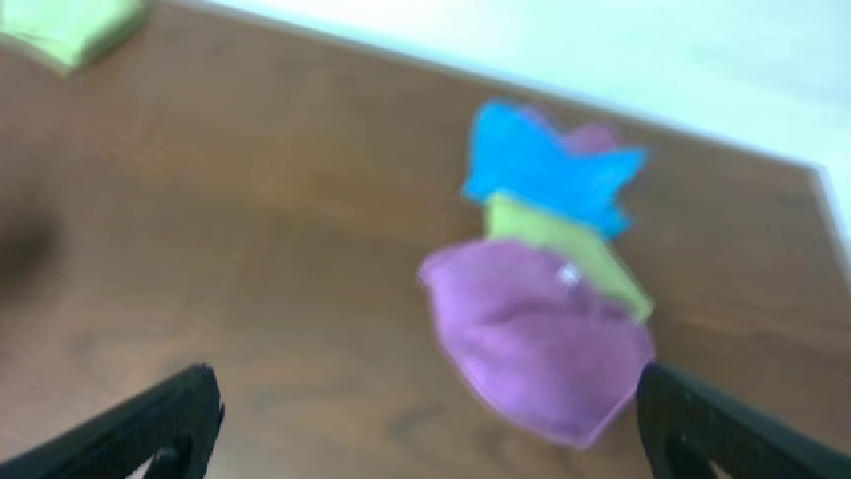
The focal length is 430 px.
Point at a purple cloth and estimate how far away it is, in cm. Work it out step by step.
Pixel: (545, 345)
Opposite edges: (435, 254), (620, 409)
Size in the image = √((620 − 435)² + (409 − 254)²) = 241 px
True size ≈ 25.6 cm
Depth = focal length × true size / size in the image = 430 × 25.6 / 241 = 45.7 cm
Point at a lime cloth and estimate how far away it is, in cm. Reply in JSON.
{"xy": [69, 31], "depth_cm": 60.7}
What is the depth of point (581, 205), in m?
0.542
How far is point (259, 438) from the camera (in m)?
0.411
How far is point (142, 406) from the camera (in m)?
0.072
